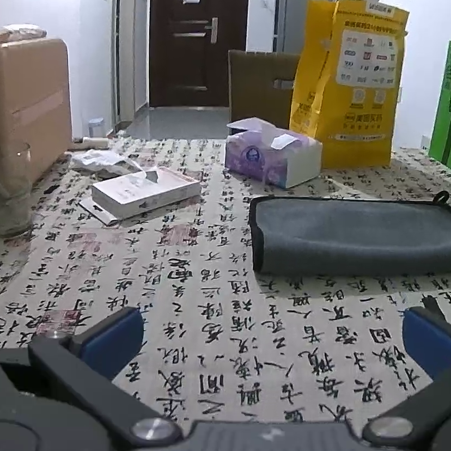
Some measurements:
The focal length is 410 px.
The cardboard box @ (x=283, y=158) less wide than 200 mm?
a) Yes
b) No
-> a
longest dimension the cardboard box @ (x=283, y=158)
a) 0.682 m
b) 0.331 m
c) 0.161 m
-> c
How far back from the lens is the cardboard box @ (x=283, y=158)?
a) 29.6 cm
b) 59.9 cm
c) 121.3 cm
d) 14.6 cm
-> b
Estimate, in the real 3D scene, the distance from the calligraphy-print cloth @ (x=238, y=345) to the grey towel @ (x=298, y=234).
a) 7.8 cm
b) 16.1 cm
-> b
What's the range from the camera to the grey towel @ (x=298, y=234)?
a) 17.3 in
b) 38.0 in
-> a
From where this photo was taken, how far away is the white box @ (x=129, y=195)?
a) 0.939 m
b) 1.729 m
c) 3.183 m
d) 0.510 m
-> d
